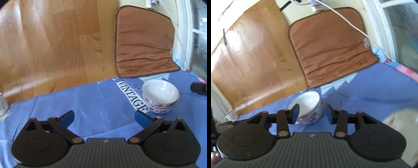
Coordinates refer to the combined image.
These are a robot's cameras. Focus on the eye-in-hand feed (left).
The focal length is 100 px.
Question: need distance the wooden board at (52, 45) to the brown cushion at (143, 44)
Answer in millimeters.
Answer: Close to 400 mm.

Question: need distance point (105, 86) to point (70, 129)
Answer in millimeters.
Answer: Close to 193 mm.

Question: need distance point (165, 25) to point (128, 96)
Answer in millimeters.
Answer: Close to 434 mm.

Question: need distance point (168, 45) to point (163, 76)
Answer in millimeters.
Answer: Close to 232 mm.

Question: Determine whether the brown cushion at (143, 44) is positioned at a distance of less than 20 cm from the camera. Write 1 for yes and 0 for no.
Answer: 0

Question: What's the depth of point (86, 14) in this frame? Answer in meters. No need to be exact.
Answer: 0.28 m.

